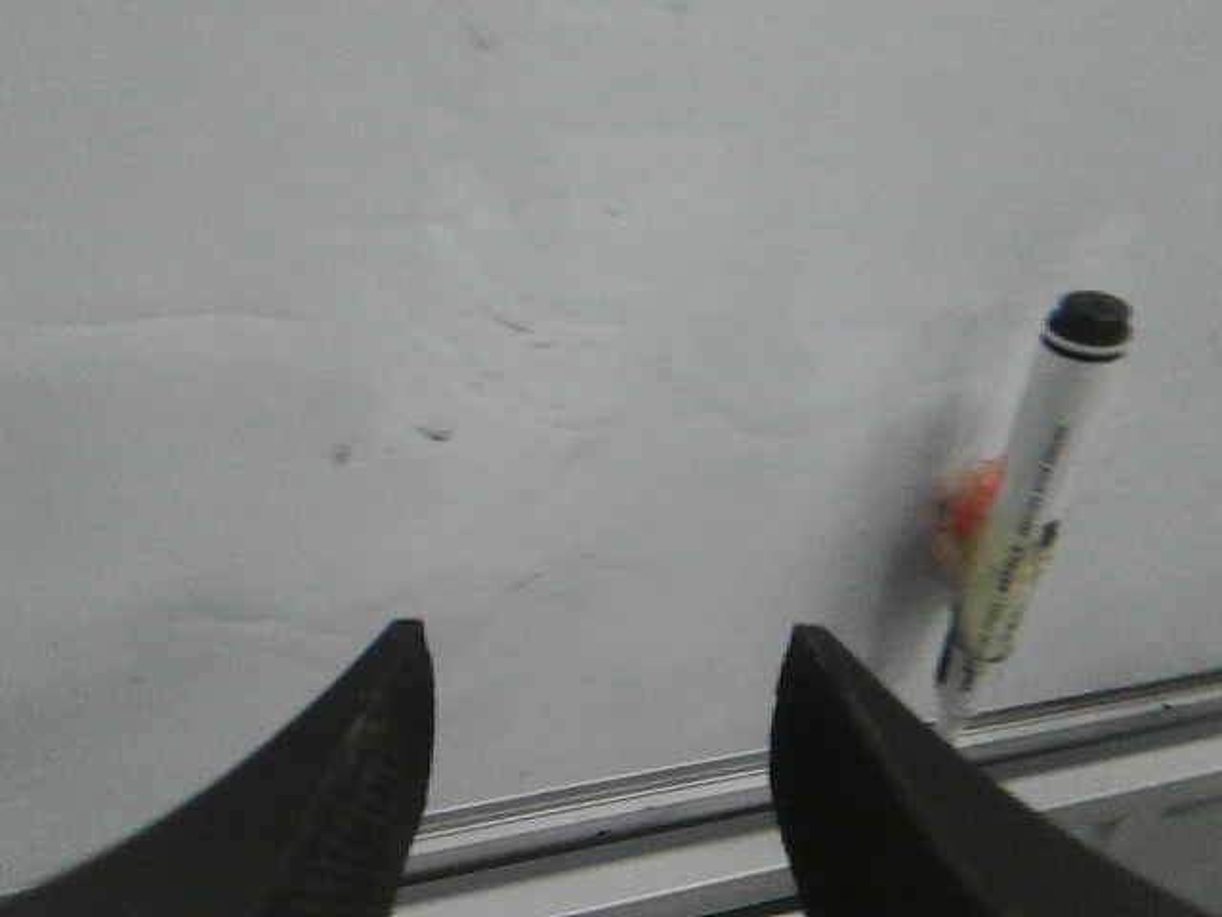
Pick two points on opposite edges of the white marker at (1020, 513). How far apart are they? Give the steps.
Real size ~ 1.4 cm
Edge pixels: (994, 504), (1057, 526)
Size in pixels = sqrt((1057 - 994)**2 + (526 - 504)**2) = 67 px
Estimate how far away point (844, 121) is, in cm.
16.3
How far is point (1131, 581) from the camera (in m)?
0.253
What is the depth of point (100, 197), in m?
0.143
